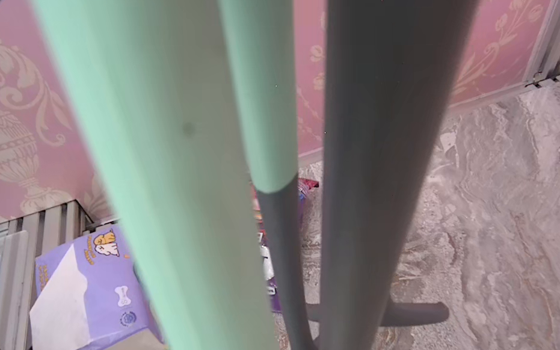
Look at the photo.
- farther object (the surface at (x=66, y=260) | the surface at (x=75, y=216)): The surface at (x=75, y=216)
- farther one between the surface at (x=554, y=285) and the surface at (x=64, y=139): The surface at (x=64, y=139)
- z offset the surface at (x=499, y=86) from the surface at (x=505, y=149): 14.9 cm
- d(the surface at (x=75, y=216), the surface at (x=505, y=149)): 56.8 cm
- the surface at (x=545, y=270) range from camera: 40.3 cm
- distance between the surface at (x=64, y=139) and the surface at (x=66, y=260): 16.5 cm
